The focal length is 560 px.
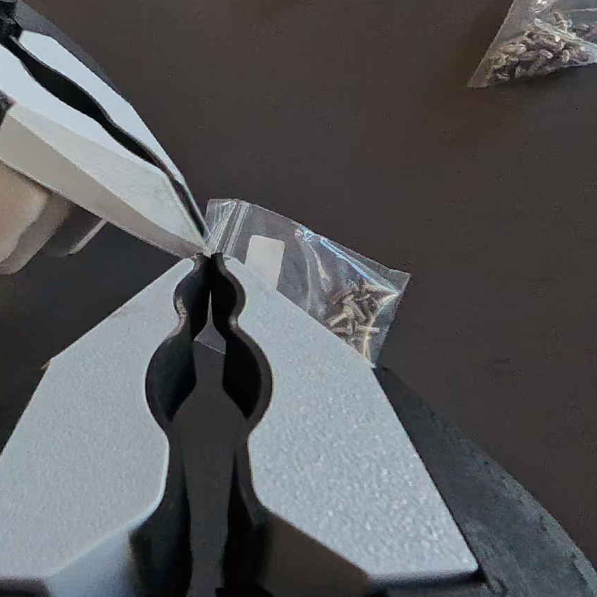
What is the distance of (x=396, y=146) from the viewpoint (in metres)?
0.195

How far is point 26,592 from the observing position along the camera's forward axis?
0.058 m

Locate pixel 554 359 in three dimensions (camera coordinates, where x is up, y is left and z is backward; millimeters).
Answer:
(-16, -63, -155)

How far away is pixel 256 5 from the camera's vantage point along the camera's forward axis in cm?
24.7

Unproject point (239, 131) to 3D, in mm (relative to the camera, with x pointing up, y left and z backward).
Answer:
(65, 26, -220)

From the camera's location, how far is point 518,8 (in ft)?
0.638

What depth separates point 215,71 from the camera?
23.9 cm

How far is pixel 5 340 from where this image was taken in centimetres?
21.5

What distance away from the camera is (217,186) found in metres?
0.213

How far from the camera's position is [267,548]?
70 millimetres

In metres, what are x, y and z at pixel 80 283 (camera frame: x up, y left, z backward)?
(0.006, 0.089, -0.215)

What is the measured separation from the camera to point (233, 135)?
8.70 inches
